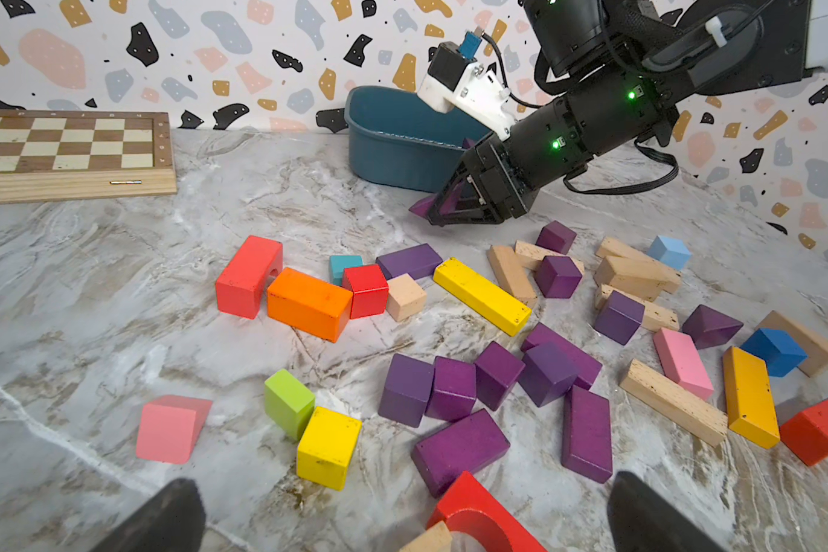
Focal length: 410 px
Prompt: Compute the distance along the gripper's forward axis from the finger tips to the red arch block at (x=470, y=511). Use inches. Number only.
Response: 2.9

Prompt: distance left right from fingers to the red arch block at (x=470, y=511) (inches)? Number only. Use signs: + is left.
Response: -1.3

Prompt: how far from the chessboard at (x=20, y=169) are the gripper tips right now
Use inches. Number only.
Response: 16.6

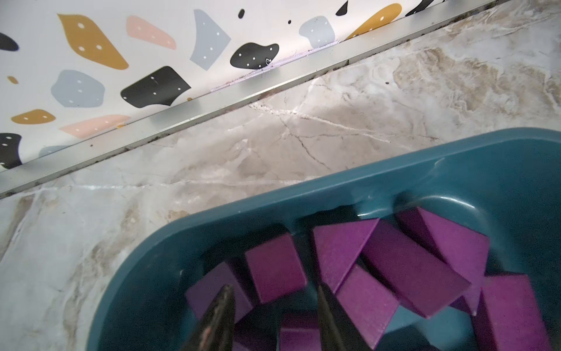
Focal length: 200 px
Prompt: distance left right from fingers to the purple cube at (x=509, y=328) (inches)? Number only. Positive means left.
Response: -5.0

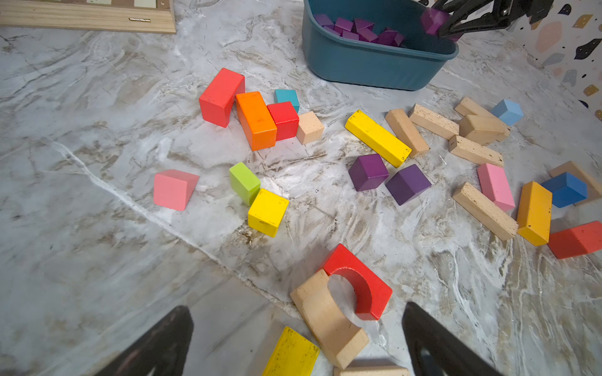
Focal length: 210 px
Prompt: distance left right from fingers to the red arched block at (x=373, y=291) (inches)? Number only. Count left as positive.
Response: -2.5

